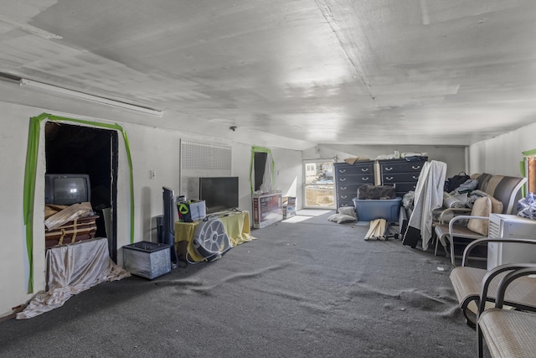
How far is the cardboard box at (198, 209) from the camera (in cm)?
425.0
